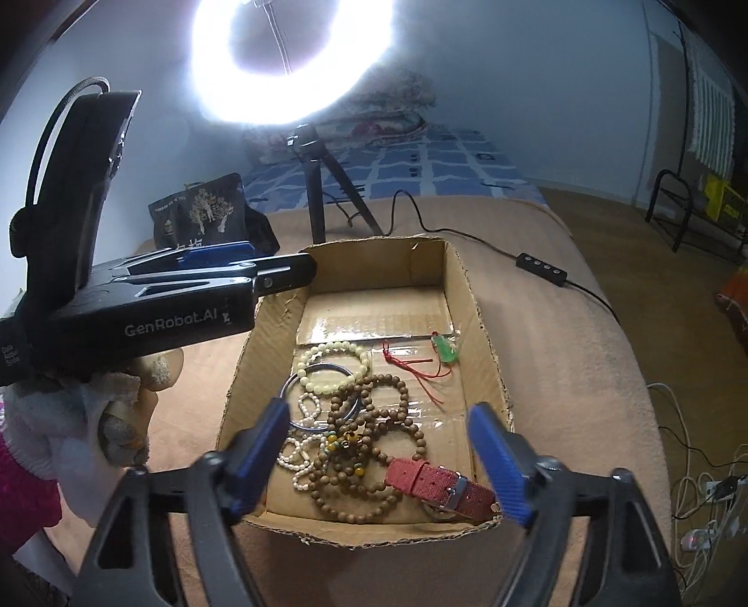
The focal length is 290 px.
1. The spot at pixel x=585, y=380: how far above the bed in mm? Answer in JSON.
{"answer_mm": 0}
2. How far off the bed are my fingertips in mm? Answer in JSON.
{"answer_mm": 94}
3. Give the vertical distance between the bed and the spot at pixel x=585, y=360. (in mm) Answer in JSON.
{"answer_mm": 0}
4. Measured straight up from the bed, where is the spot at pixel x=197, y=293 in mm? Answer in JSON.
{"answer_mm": 168}
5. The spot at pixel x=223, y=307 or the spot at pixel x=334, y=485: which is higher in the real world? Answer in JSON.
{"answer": "spot at pixel x=223, y=307"}
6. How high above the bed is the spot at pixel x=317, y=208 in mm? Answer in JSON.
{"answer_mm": 81}
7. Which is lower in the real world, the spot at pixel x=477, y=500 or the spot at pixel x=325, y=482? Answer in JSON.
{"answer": "spot at pixel x=325, y=482"}
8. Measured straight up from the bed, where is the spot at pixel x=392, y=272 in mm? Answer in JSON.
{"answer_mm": 26}
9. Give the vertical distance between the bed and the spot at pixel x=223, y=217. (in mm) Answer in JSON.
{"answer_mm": 93}
